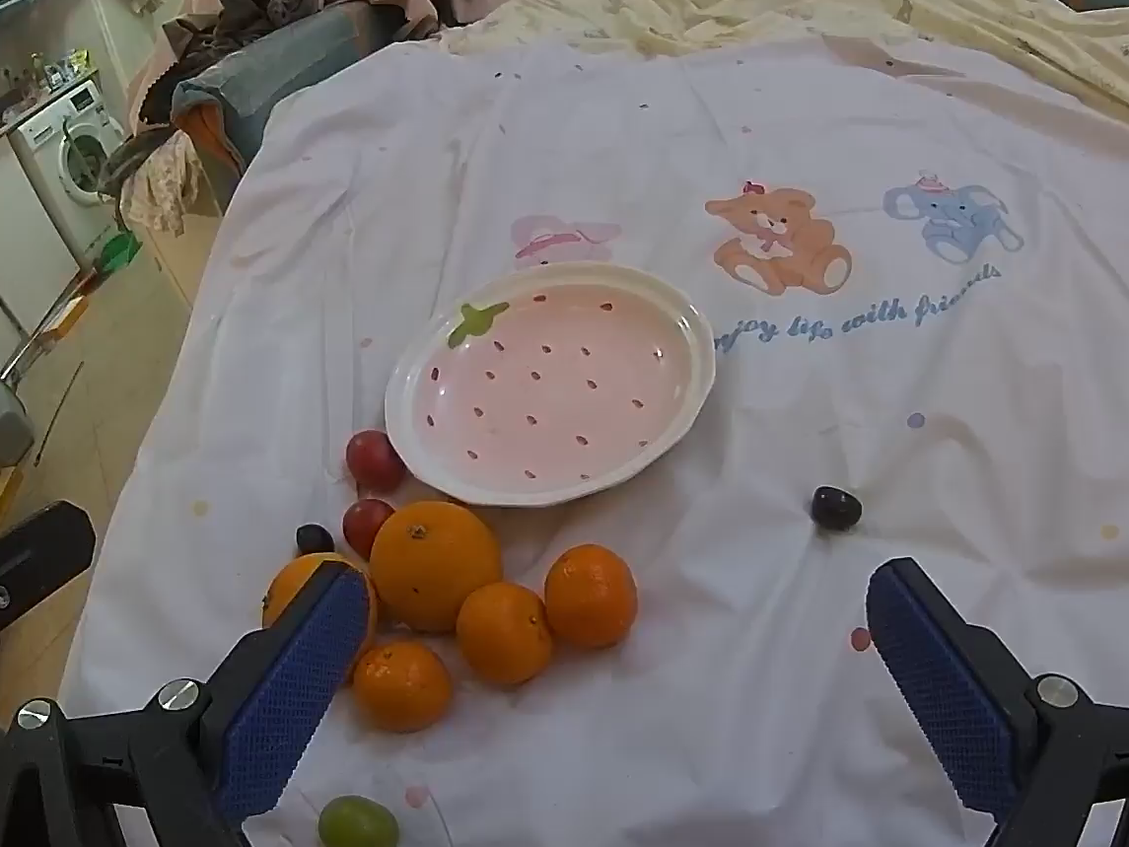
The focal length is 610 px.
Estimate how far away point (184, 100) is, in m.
0.45
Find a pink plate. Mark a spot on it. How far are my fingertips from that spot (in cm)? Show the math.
Where the fingertips would meet: at (625, 561), depth: about 12.9 cm
Pink plate: at (541, 392), depth: about 37.9 cm
Ahead = object depth - fingertip depth = 37.9 - 12.9 = 25.0 cm
Right of the fingertips: about -5.0 cm
Down from the fingertips: about -3.7 cm
Distance = sqrt(ahead^2 + right^2 + down^2) = sqrt(25.0^2 + (-5.0)^2 + (-3.7)^2) = 25.8 cm
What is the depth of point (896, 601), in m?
0.10
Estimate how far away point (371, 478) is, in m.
0.32
